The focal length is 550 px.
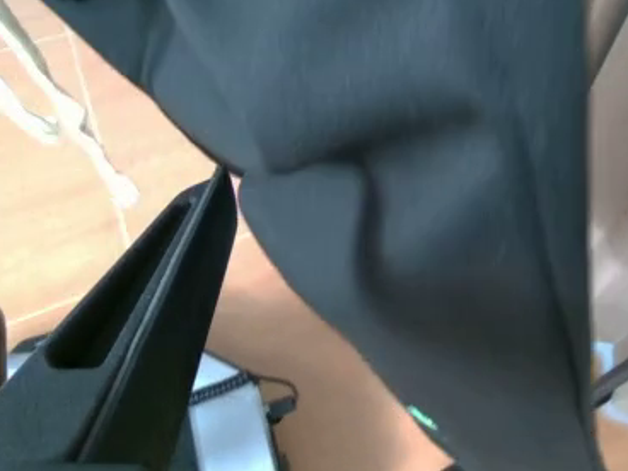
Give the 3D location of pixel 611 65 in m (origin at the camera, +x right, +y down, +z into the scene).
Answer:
(0.422, -0.241, 0.718)

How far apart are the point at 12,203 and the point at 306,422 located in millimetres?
847

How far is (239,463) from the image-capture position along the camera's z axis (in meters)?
0.82

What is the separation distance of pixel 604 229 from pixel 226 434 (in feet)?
2.30

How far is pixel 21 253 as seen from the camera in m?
1.30

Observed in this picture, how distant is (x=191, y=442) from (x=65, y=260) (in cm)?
62.3

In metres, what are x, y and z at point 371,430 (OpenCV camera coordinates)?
(0.115, 0.380, 1.076)

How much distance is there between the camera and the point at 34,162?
4.668ft

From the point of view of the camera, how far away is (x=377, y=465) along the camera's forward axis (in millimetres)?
1044

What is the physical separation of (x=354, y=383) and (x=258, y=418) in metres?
0.32

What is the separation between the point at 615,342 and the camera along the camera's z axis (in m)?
1.03

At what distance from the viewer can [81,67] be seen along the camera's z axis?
1.57m

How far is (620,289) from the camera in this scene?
2.995ft

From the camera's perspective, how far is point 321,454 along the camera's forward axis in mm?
1063

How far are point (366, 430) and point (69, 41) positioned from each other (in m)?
1.31

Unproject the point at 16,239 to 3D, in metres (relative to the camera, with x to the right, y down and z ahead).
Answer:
(-0.650, 0.008, 1.323)

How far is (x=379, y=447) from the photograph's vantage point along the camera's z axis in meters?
1.06

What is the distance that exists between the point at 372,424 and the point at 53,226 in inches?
32.98
